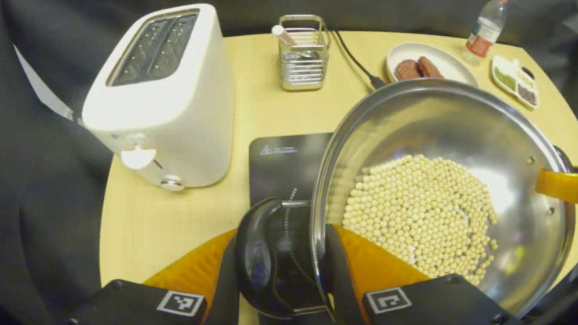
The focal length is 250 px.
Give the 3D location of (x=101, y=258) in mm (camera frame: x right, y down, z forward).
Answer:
(-258, 175, 258)

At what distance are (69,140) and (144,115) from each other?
0.46 meters

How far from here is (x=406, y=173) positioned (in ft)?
0.71

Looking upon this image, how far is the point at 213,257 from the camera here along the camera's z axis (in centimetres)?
11.4

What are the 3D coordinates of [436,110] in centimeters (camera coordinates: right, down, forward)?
(14.1, -4.9, 20.4)

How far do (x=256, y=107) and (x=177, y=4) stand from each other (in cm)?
30.1

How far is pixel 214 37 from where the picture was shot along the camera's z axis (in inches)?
9.68

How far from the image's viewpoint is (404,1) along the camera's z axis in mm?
416

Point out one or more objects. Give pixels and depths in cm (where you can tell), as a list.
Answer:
- white toaster (164, 97): 17.4 cm
- black induction cooktop (282, 158): 28.7 cm
- wire rack (304, 53)

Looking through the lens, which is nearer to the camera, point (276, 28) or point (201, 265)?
point (201, 265)

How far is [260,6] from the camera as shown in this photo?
1.332 feet

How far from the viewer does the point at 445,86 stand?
0.19m

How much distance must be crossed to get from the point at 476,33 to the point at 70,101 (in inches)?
43.86

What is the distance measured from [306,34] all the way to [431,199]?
357 mm

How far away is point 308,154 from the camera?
0.29m

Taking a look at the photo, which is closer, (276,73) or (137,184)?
(137,184)

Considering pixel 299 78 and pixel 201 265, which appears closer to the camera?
pixel 201 265

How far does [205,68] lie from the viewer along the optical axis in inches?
8.48
